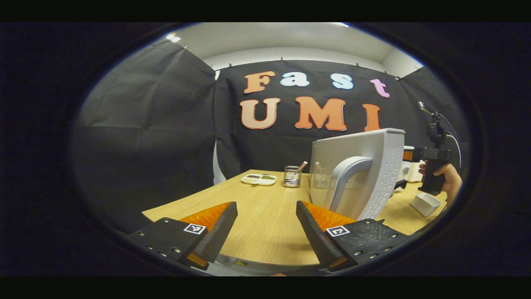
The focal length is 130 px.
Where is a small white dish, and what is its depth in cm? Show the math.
Location: (259, 179)
Opposite edges: (241, 179), (276, 180)
Span in pixels = sqrt((276 - 241)^2 + (180 - 179)^2) = 35 px
True span ≈ 17.1 cm
Depth = focal length * true span / span in pixels = 130 * 17.1 / 35 = 63.5 cm
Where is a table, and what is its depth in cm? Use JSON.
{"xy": [265, 232], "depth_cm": 23.8}
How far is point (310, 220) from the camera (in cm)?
9.8
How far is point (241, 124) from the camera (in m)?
1.07
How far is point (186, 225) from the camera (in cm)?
6.9
